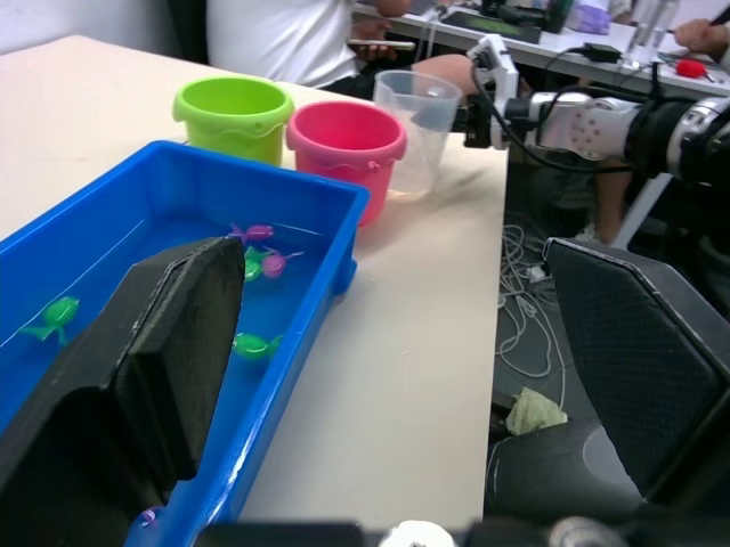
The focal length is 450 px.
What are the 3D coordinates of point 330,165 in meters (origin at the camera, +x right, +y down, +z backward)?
(-0.030, -0.092, -0.388)

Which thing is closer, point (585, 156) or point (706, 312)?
point (706, 312)

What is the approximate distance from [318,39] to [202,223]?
2.429 ft

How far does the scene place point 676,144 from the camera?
1.256 ft

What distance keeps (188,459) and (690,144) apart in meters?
0.450

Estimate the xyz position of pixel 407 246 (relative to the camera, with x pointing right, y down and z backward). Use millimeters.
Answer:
(43, -25, -451)

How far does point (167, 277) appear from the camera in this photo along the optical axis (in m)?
0.069

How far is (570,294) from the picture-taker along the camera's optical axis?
0.293 ft

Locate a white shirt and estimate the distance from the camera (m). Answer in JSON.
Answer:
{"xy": [286, 40], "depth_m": 0.954}

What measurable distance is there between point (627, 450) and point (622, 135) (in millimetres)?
431

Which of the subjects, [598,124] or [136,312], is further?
[598,124]

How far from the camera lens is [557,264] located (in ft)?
0.313

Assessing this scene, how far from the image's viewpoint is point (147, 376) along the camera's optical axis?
0.059 meters

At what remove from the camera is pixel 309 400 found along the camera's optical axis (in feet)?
0.974

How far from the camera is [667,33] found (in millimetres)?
1303

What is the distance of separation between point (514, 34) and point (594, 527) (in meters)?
1.336

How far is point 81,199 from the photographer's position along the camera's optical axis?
299 millimetres

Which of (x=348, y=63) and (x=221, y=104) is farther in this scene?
(x=348, y=63)
